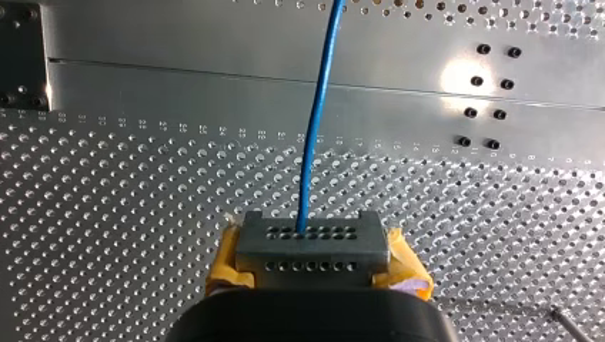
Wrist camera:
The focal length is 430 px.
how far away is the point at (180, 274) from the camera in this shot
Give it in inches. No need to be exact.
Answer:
19 inches
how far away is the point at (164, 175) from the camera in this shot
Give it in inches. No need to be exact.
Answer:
18 inches
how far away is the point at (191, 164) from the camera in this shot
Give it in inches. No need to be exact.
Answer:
18 inches
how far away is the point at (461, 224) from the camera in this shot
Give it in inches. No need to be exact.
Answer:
19 inches
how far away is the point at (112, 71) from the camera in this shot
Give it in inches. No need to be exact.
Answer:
16 inches
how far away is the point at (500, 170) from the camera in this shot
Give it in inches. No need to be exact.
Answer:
18 inches
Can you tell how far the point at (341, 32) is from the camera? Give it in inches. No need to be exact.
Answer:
16 inches
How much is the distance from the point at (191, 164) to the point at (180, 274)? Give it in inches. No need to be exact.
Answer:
5 inches
